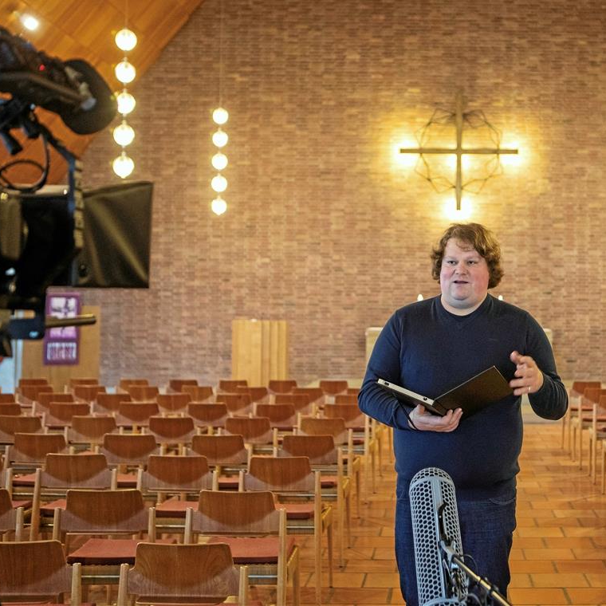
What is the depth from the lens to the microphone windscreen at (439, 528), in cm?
213.9
